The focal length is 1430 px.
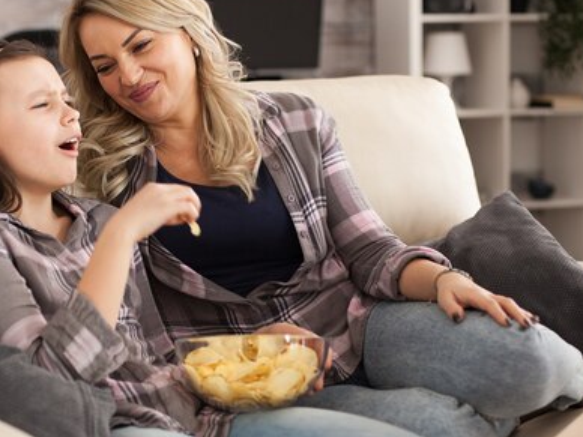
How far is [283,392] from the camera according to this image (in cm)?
183

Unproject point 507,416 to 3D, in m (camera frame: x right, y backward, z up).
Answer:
(0.30, -2.02, -0.28)

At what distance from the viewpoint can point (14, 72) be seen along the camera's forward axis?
2.02m

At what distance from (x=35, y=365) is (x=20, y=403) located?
0.06m

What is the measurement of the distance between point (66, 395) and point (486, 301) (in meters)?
0.68

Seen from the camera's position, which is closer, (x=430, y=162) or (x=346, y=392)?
(x=346, y=392)

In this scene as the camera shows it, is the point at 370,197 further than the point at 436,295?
Yes

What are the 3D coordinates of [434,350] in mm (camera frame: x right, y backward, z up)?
(204, -2041, -188)

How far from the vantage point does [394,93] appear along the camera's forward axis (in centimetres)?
267

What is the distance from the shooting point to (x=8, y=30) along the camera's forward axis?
16.7ft

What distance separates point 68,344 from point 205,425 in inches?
10.6

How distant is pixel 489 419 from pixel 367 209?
1.50 feet

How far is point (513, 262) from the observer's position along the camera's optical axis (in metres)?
2.32

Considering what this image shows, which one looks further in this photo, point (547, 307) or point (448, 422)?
point (547, 307)

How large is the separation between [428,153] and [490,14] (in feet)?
9.53

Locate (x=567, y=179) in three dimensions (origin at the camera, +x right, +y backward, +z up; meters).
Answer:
(1.06, -5.56, 0.15)

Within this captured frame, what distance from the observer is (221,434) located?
1.85m

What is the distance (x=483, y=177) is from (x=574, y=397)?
11.2ft

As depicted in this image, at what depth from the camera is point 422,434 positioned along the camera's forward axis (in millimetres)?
1920

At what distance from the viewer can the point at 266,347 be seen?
184cm

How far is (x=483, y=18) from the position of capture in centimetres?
536
